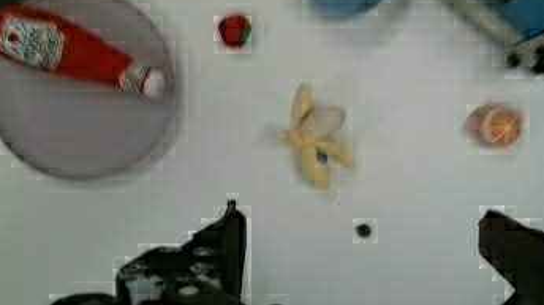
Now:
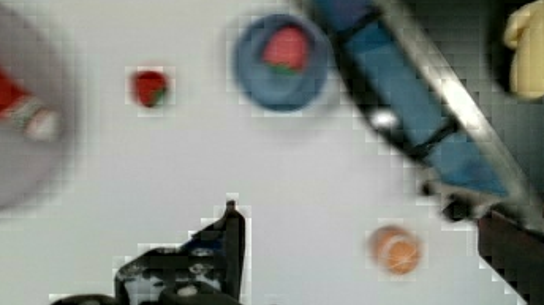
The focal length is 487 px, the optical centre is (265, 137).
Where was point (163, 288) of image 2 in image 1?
on the gripper
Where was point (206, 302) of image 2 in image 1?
on the gripper
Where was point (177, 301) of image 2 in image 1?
on the gripper
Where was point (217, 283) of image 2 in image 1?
on the gripper
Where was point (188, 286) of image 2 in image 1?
on the gripper
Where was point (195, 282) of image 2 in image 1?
on the gripper
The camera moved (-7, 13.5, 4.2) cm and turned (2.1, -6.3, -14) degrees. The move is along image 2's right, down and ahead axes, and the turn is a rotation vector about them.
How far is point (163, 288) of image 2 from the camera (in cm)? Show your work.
In image 1: it moves with the camera, so can't triangulate
Depth: about 10.6 cm
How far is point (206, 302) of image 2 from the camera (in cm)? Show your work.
In image 1: it moves with the camera, so can't triangulate
Depth: about 9.8 cm
